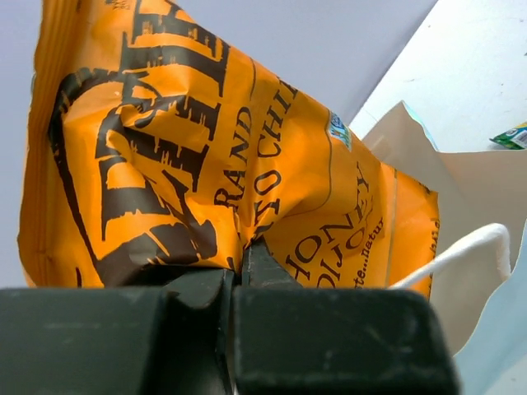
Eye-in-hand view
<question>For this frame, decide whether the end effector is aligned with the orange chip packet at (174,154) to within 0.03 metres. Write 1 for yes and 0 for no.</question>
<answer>0</answer>
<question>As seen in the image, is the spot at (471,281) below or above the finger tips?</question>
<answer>below</answer>
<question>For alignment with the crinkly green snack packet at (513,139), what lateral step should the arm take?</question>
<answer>0.327 metres right</answer>
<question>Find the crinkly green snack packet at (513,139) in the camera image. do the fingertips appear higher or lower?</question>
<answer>lower</answer>
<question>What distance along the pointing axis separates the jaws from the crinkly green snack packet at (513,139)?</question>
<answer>0.236 metres</answer>
